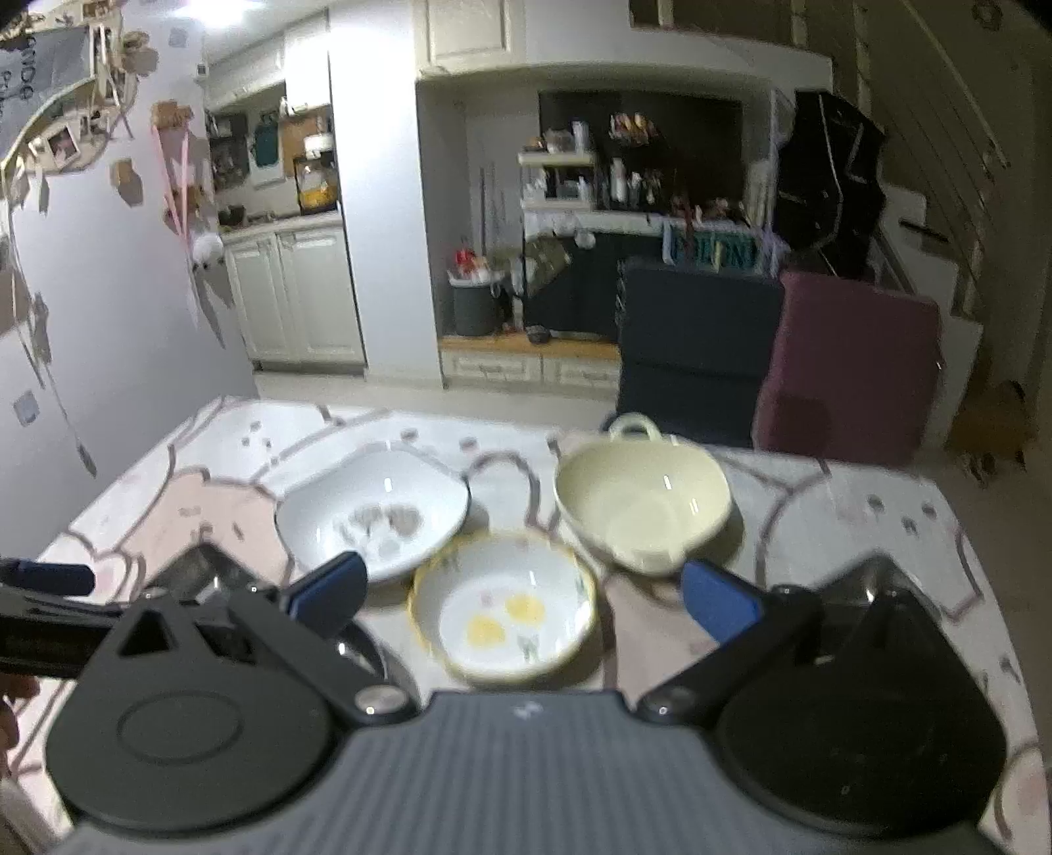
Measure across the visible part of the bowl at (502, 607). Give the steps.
Real span ≈ 14.9 cm
Edge pixels: (408, 611), (595, 604)
Span in pixels = √((595 - 408)² + (611 - 604)²) = 187 px
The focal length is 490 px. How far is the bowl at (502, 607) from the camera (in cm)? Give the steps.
Depth = focal length · real span / span in pixels = 490 · 14.9 / 187 = 39.0 cm
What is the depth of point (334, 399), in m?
2.32
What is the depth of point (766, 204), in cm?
156.6
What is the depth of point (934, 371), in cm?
161.0
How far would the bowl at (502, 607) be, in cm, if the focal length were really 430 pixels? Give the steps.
Depth = focal length · real span / span in pixels = 430 · 14.9 / 187 = 34.3 cm
